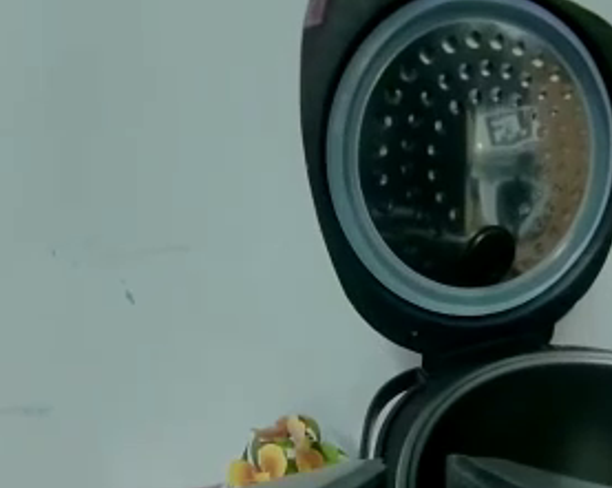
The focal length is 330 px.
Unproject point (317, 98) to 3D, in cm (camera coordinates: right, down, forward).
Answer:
(0.3, -8.0, 18.4)

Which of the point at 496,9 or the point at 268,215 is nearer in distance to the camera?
the point at 496,9

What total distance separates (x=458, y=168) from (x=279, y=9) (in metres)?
0.243

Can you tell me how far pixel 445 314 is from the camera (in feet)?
0.735

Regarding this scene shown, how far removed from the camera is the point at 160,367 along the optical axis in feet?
1.152

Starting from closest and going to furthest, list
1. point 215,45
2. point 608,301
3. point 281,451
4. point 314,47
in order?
point 314,47 < point 281,451 < point 215,45 < point 608,301

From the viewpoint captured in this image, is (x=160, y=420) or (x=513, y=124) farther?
(x=160, y=420)

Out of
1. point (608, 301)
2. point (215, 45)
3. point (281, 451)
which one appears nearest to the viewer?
point (281, 451)

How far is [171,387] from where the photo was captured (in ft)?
1.160

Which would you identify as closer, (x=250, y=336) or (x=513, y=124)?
(x=513, y=124)

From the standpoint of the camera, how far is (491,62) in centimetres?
19.1

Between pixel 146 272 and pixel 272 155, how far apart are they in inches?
6.57

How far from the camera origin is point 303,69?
17.8cm

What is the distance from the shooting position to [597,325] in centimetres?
35.5

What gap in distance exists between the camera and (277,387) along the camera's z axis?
355 millimetres

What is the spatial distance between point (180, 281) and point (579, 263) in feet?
1.220

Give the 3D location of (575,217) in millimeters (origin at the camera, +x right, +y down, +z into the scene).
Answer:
(217, -31, 218)

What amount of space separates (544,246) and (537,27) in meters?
0.168

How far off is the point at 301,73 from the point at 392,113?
59 mm

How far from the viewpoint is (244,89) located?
322mm

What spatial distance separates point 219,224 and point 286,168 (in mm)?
81

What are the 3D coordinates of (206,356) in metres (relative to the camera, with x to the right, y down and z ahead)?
(-0.109, 0.115, 0.350)

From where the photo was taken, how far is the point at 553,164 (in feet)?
0.686
